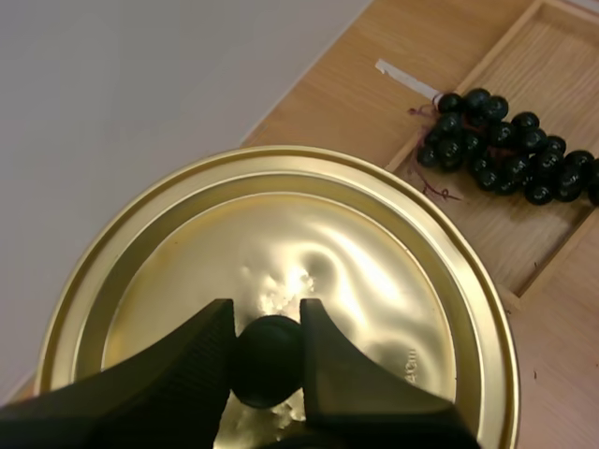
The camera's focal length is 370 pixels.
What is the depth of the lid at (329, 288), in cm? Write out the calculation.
Actual size ≈ 15.8 cm
Opposite edges: (83, 258), (502, 310)
Apparent size = √((502 - 83)² + (310 - 258)²) = 422 px
Distance from the camera = focal length × actual size / apparent size = 370 × 15.8 / 422 = 13.9 cm
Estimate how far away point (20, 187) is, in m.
0.297
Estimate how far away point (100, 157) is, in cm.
32.4
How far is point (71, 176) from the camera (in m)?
0.315
